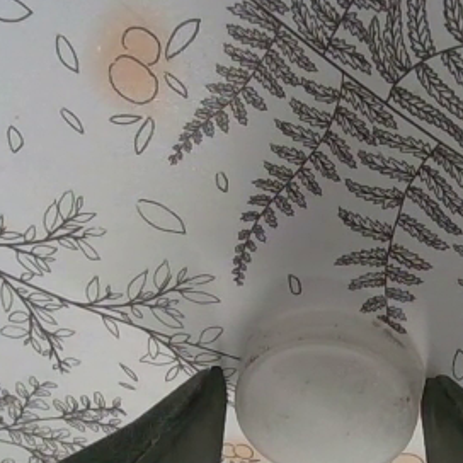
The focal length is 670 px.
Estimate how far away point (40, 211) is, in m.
0.134
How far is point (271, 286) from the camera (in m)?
0.139
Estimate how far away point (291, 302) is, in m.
0.140
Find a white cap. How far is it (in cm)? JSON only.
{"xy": [329, 395], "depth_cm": 13.6}
